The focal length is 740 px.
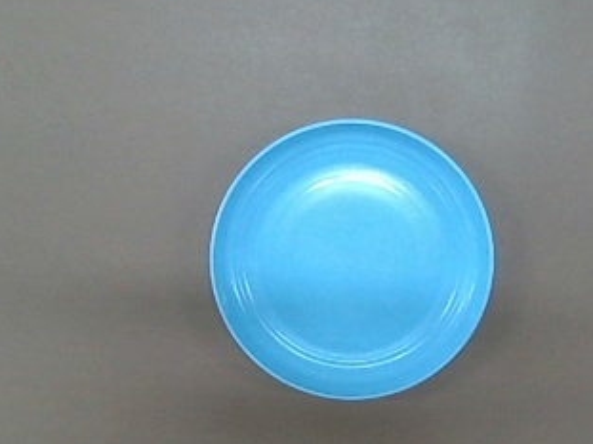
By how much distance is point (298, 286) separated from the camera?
1.751 feet

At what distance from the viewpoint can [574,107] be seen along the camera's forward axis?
51.8cm

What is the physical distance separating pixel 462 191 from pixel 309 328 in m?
0.15

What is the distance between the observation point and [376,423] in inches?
21.48

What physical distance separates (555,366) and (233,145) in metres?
0.28

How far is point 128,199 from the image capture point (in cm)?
54.3

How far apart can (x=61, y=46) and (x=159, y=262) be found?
0.17 metres

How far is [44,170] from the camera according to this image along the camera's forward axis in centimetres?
54.5

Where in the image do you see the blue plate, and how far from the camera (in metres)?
(351, 260), 0.531 metres

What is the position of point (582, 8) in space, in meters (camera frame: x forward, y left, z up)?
(0.512, -0.194, 0.144)

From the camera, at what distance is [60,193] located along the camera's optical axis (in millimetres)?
546

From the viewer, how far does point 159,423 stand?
0.56m

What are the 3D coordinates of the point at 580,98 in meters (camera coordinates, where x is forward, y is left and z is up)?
(0.517, -0.197, 0.085)

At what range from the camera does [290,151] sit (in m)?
0.52

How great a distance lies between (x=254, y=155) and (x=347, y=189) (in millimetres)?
71
